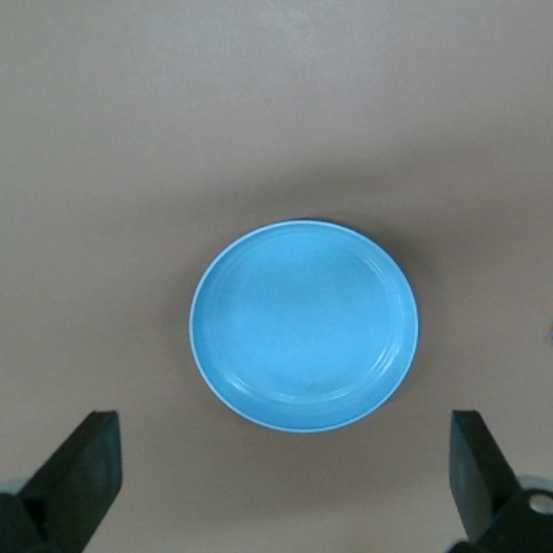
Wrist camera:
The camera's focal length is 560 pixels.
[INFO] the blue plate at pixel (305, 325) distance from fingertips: 34 cm
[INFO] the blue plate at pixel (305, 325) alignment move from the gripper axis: 1 cm left; 7 cm down
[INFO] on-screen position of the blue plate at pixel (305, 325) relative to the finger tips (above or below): above
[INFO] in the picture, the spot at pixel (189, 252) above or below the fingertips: above
